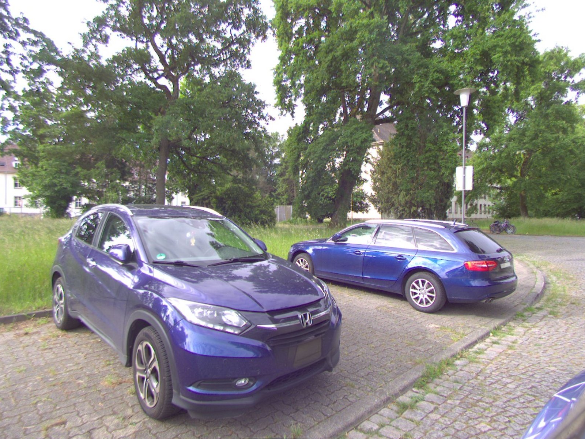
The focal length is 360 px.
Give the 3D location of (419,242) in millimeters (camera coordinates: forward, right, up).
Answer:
(6252, 2140, -376)

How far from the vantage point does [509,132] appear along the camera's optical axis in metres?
48.3

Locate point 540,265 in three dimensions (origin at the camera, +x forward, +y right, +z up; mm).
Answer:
(11936, 7821, -1381)

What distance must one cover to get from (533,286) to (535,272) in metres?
2.17

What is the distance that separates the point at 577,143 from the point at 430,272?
166ft

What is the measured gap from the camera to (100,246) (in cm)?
380

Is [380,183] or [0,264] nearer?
[0,264]

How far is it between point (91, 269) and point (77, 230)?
1164 mm

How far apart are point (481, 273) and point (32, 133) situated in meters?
49.7

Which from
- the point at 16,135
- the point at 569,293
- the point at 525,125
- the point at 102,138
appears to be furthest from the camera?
the point at 525,125

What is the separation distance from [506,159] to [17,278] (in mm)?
52888

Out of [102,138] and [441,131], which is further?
[441,131]

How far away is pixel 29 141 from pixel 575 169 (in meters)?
73.3

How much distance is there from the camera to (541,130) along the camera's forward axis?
50.7 m

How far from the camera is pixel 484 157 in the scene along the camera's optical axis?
163ft

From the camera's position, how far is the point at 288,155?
98.7 feet

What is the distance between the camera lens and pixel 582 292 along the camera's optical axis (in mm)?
7739

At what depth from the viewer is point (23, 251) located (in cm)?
707

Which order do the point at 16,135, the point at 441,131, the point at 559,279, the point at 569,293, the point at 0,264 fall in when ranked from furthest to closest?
the point at 16,135 → the point at 441,131 → the point at 559,279 → the point at 569,293 → the point at 0,264

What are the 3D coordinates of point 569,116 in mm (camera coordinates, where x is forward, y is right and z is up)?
(46538, 34147, 12212)

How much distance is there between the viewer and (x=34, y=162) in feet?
137

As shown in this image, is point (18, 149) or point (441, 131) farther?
point (18, 149)

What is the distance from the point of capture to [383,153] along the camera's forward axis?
45.4 m
